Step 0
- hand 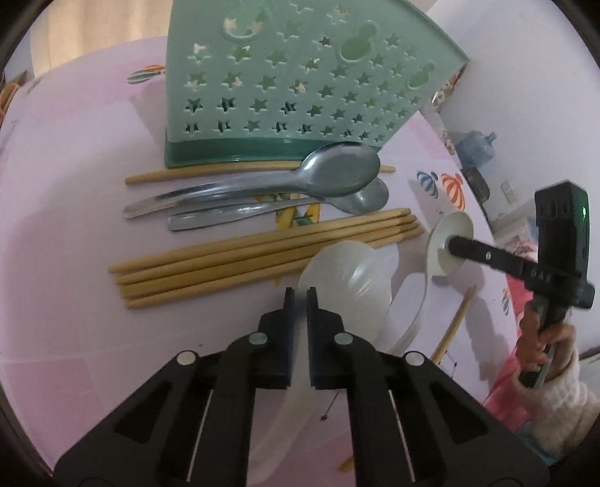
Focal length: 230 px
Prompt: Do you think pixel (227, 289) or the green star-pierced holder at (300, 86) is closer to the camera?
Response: Closer: the green star-pierced holder at (300, 86)

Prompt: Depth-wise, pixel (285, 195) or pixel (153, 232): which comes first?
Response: Pixel (153, 232), it seems.

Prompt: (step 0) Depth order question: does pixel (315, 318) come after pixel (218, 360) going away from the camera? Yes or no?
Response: Yes

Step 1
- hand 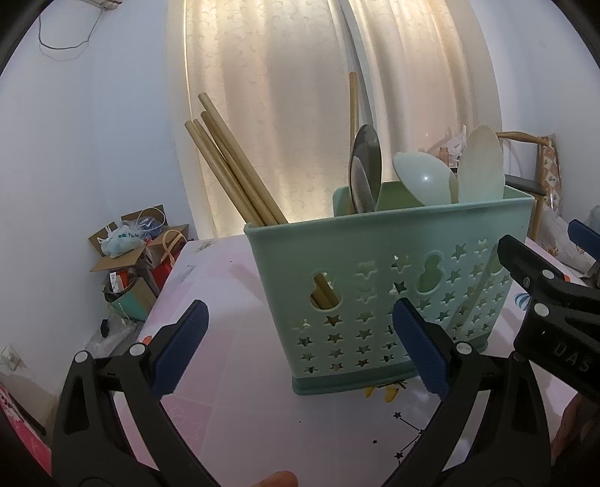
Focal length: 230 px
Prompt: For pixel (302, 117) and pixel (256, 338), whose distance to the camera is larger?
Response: The farther one is pixel (302, 117).

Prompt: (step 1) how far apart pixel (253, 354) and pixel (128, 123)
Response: roughly 55.1 inches

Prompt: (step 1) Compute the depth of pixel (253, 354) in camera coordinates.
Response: Somewhere near 8.6 inches.

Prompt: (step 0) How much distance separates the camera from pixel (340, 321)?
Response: Depth: 3.7 inches.

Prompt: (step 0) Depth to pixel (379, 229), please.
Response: Depth: 7.6 inches.

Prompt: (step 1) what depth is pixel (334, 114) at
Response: 44.7 inches or so.

